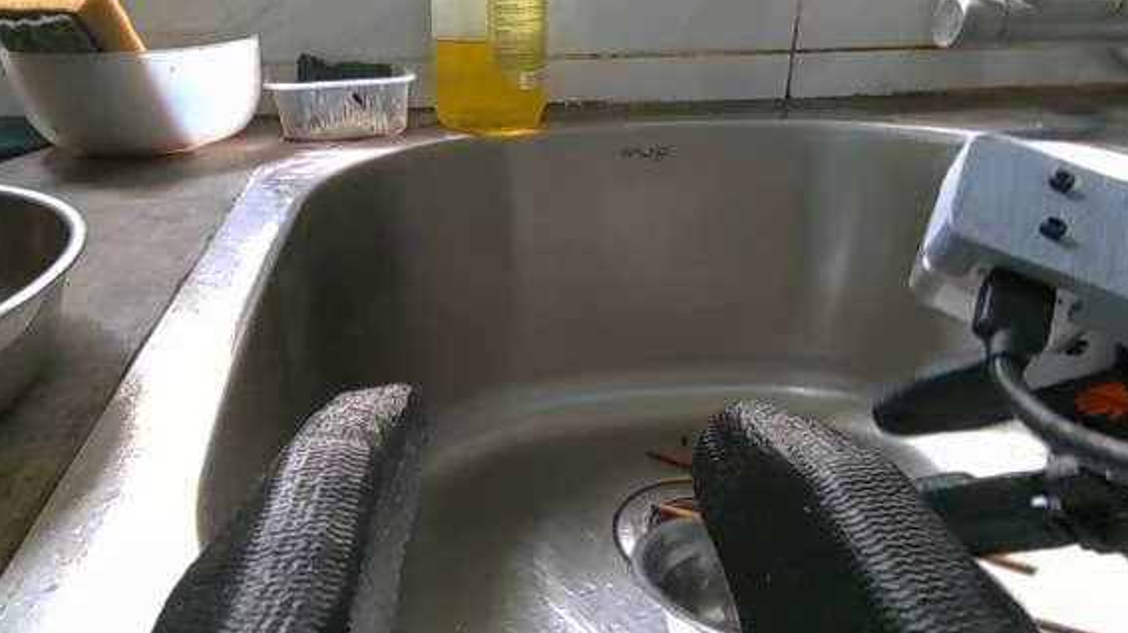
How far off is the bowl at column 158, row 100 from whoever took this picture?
around 40.4 centimeters
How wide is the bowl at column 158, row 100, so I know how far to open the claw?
around 5.2 centimeters
